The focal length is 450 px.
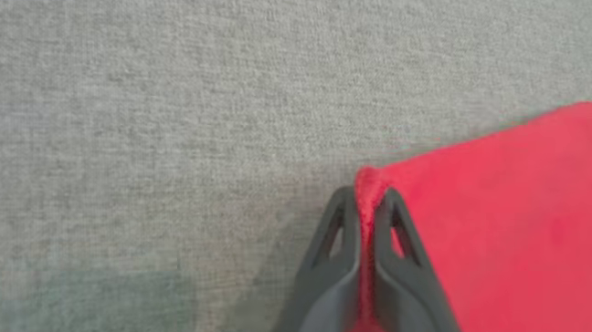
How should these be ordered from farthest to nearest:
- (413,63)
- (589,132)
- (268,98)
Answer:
1. (589,132)
2. (413,63)
3. (268,98)

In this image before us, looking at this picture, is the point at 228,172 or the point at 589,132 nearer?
the point at 228,172

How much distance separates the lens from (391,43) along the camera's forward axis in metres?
0.17

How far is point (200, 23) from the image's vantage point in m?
0.14

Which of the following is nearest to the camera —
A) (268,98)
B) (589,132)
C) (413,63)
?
(268,98)

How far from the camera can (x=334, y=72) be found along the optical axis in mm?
159

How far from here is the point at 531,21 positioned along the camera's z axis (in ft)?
0.72

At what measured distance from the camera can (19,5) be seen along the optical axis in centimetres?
12.6

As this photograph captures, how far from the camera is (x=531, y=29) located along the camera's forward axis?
0.713ft

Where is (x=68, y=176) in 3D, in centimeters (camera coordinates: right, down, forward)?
(-5.6, 0.3, 11.8)

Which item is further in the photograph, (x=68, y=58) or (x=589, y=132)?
(x=589, y=132)

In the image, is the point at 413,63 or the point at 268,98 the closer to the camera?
the point at 268,98

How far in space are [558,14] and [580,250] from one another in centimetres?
13.5

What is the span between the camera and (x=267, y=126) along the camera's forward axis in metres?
0.14

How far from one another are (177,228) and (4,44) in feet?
0.21

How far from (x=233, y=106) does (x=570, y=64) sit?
0.19 metres

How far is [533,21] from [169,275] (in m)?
0.21

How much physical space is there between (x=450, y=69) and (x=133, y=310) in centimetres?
14.7

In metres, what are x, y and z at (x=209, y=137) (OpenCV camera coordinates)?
(-0.025, -0.008, 0.135)

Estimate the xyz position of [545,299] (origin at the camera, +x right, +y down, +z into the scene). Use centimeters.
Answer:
(10.1, 5.4, 16.9)

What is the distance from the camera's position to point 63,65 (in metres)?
0.12

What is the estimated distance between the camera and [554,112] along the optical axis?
0.651 feet
